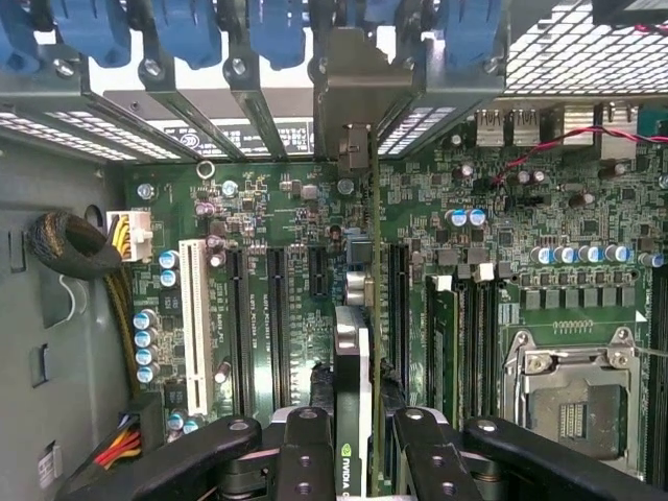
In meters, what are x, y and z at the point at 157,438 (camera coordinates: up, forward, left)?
(-0.090, 0.201, 0.087)

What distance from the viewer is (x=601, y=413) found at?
222 mm

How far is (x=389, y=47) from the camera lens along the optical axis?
0.099 m

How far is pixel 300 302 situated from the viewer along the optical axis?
0.697 ft

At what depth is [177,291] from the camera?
0.671 feet

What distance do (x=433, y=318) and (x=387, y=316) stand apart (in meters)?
0.024

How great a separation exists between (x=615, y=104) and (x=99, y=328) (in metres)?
0.257

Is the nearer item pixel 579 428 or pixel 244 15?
pixel 244 15

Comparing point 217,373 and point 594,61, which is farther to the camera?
point 217,373

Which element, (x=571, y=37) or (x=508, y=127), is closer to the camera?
(x=571, y=37)

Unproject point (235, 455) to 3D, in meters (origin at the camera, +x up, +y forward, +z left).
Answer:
(-0.044, 0.091, 0.022)

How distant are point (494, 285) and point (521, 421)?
0.077 meters

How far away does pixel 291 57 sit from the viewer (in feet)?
0.300

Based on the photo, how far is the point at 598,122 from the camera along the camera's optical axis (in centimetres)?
18.4

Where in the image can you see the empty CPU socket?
(579, 401)

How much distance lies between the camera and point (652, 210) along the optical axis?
217mm

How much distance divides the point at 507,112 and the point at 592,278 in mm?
100

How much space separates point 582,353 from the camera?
0.215m

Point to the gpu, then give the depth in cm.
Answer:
(354, 387), 13.8 cm
